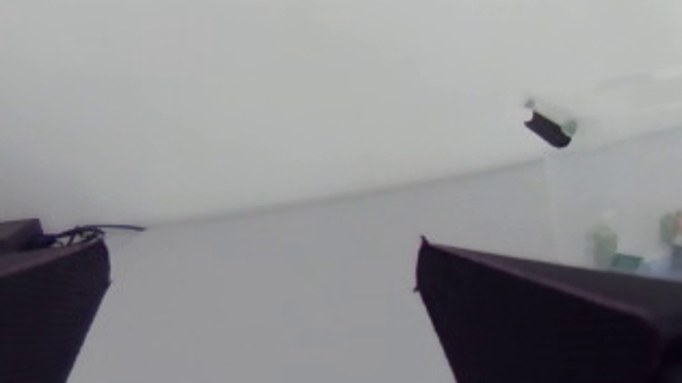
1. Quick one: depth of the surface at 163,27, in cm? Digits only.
71.4
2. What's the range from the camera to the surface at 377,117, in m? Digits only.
0.782
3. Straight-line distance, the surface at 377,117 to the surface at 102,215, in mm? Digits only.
510
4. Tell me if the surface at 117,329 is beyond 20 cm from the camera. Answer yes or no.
yes
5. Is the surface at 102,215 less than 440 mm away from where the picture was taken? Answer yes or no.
no
